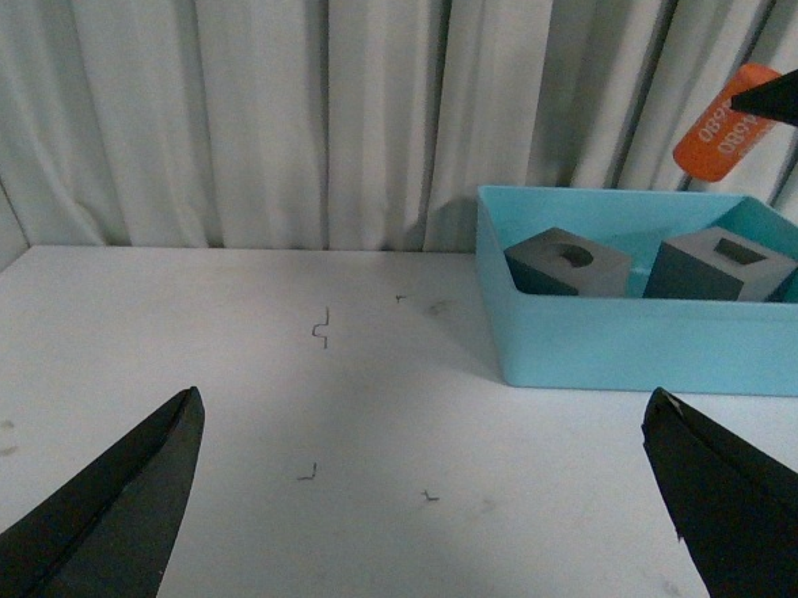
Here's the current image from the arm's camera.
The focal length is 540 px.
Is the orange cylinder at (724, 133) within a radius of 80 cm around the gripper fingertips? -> Yes.
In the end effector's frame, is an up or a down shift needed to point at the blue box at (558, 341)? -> For pointing at the blue box at (558, 341), the required vertical shift in the gripper's own frame is down.
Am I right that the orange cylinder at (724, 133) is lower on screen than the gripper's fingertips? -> No.
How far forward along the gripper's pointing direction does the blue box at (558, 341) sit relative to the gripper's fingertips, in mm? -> Estimated 283 mm.
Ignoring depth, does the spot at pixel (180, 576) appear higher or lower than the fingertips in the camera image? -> In the camera image, the spot at pixel (180, 576) appears lower than the fingertips.
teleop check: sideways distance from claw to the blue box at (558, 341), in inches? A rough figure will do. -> Something like 6 in right.
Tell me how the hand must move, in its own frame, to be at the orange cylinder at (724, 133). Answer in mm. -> It's 235 mm right, 26 mm down and 286 mm forward.
